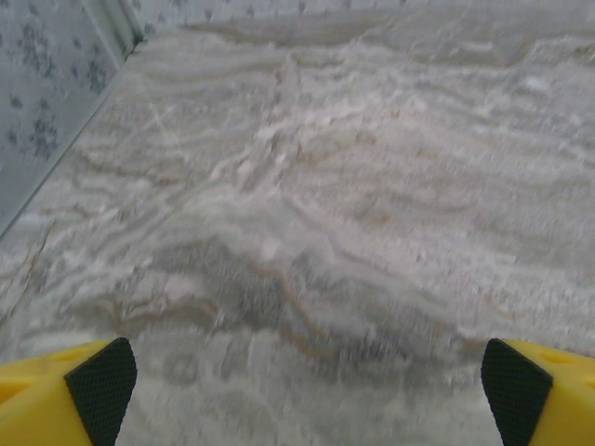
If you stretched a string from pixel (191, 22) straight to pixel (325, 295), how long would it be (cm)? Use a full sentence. Pixel (191, 22) and pixel (325, 295) sit about 41.1 centimeters from each other.
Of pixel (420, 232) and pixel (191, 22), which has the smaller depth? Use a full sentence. From the camera's viewpoint, the closer of pixel (420, 232) and pixel (191, 22) is pixel (420, 232).
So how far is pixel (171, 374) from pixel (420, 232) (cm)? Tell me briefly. Straight-line distance, pixel (171, 374) to pixel (420, 232): 14.7 centimeters.
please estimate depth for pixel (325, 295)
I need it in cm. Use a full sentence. Along the camera's viewing axis, pixel (325, 295) is 18.5 centimeters out.
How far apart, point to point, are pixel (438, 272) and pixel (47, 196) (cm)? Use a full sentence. The vector from pixel (438, 272) to pixel (47, 196) has a length of 26.8 centimeters.
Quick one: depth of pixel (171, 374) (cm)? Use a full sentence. In camera coordinates, pixel (171, 374) has a depth of 16.9 centimeters.
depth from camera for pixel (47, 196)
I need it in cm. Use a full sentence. Pixel (47, 196) is at a depth of 26.1 centimeters.
